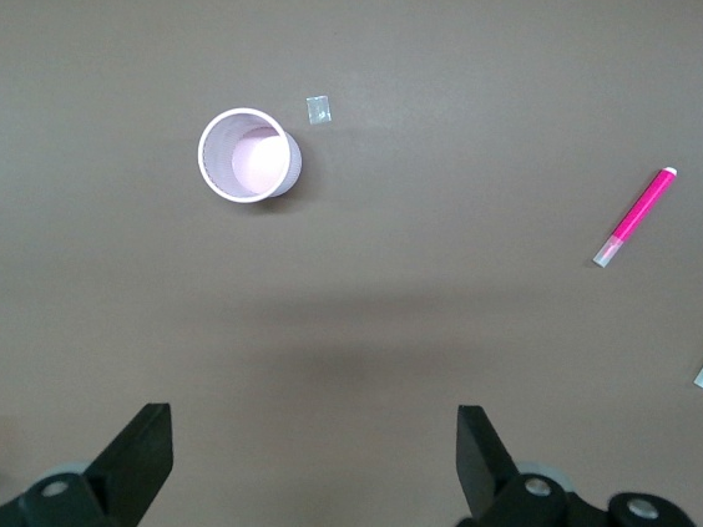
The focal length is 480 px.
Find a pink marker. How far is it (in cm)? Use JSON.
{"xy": [664, 177], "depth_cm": 53.0}
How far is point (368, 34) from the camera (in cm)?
54.0
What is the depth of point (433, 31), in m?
0.536
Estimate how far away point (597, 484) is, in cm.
57.4
